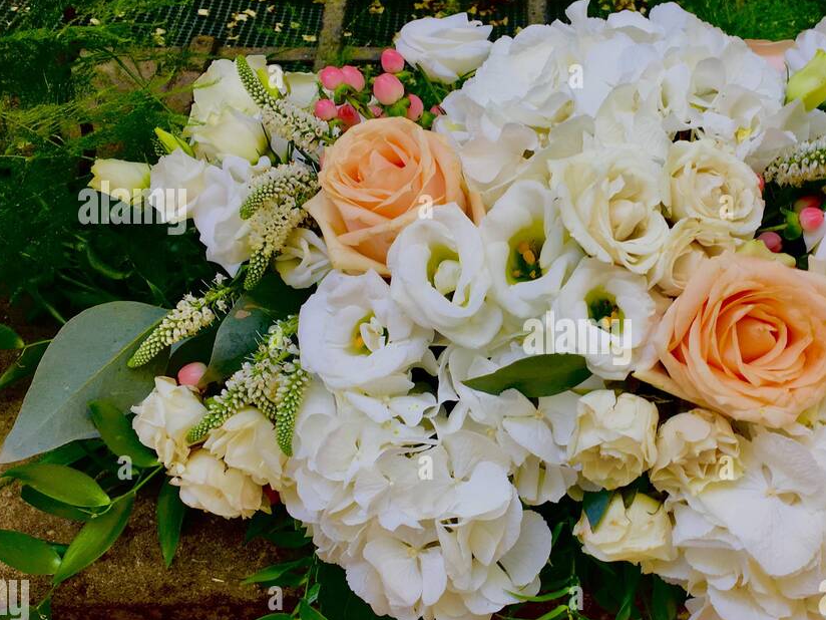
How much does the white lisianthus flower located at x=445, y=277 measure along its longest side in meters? 0.060 m
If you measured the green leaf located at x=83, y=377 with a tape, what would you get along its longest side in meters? 0.104 m
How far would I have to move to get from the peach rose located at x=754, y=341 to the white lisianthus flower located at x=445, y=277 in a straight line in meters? 0.136 m
